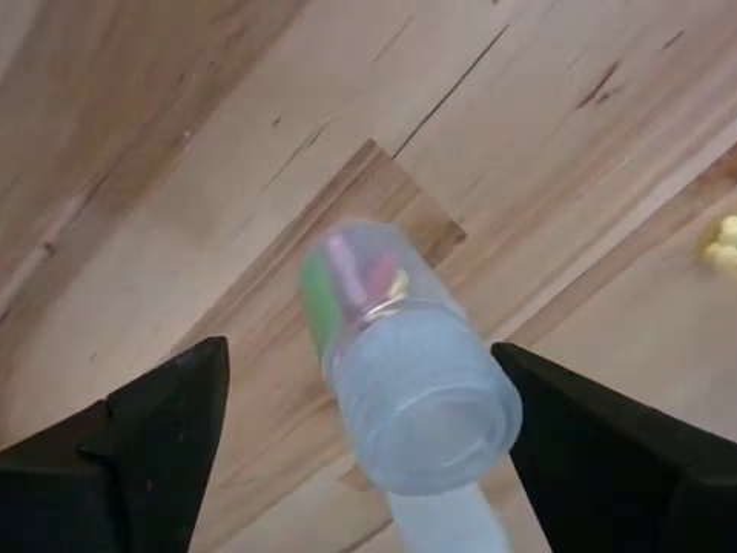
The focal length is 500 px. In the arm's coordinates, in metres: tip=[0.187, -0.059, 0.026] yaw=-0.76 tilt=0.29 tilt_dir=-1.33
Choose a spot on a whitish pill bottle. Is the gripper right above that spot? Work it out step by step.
Whitish pill bottle: at (418, 369)
Going straight down, the gripper lands at: (367, 367)
Offset right in the picture ≈ 0.000 m
Offset up in the picture ≈ 0.018 m
Picture right, in the arm's axes = (cos(yaw), sin(yaw)) = (cos(-0.76), sin(-0.76)) = (0.725, -0.689)
Picture up, in the arm's axes = (-sin(yaw), cos(yaw)) = (0.689, 0.725)
Move = offset right · picture right + offset up · picture up = 0.000 · (0.725, -0.689) + 0.018 · (0.689, 0.725) = (0.012, 0.013) m
New position = tip + move = (0.187, -0.059) + (0.012, 0.013) = (0.199, -0.046) m
Distance to move = √(0.012² + 0.013²) = 0.018 m
Lined up (within 0.02 m)? 0.018 < 0.02, so yes
